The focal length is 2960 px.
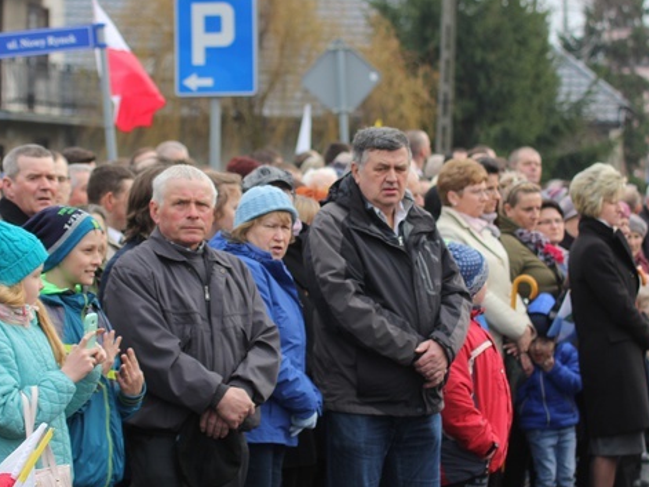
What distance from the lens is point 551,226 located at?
19.8m

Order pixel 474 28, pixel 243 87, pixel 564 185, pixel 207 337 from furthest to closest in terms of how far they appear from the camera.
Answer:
pixel 474 28, pixel 564 185, pixel 243 87, pixel 207 337

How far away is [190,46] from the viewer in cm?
2018

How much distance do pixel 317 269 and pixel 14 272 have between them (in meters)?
2.91

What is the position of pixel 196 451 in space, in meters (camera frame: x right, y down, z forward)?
(-0.52, 0.84, 11.88)

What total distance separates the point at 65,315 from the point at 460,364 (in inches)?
110

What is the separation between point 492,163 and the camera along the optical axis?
21321 mm

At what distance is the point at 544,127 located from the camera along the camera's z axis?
67098 millimetres

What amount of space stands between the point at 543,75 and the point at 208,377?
55.7 m

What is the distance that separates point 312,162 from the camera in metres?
25.8

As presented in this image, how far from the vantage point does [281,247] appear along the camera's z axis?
45.4ft

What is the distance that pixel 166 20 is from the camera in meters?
73.1

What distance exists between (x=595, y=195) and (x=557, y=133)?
51627 mm

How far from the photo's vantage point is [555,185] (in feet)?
95.4

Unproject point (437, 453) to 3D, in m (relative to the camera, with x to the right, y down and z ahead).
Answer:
(0.51, 0.95, 13.47)

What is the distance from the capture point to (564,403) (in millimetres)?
17696

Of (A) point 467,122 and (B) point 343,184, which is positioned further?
(A) point 467,122

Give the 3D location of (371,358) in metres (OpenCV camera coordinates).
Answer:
(0.21, 0.51, 13.28)

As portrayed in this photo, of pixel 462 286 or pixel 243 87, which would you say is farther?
pixel 243 87

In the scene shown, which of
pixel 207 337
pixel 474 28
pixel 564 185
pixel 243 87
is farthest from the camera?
pixel 474 28

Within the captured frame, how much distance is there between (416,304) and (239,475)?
5.01 ft

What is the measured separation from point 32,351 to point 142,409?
1.30 metres

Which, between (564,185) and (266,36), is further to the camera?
(266,36)
